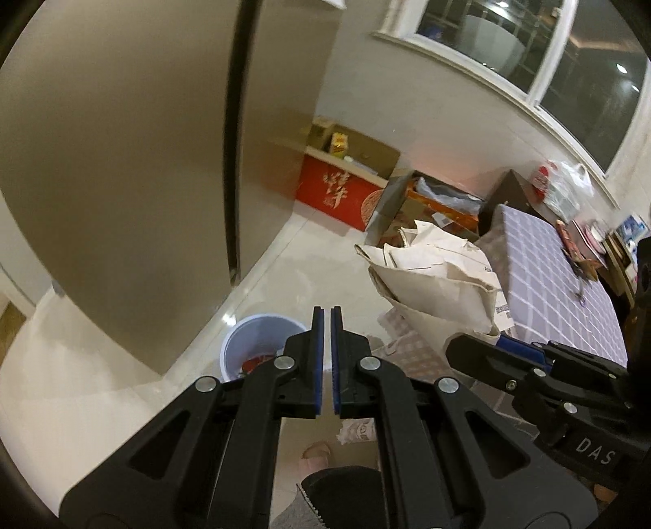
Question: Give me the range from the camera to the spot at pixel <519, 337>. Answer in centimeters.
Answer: 19.3

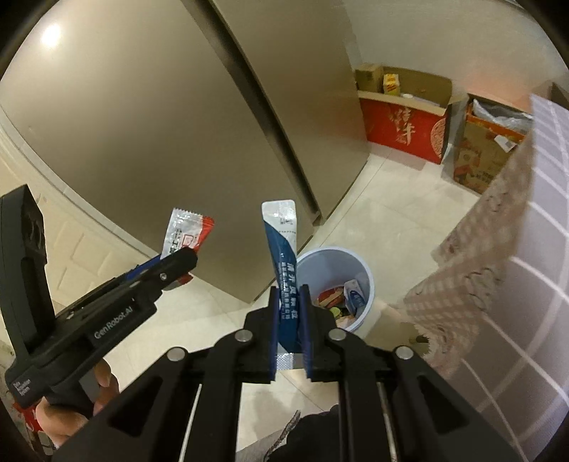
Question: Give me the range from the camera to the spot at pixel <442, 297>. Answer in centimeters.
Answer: 20.6

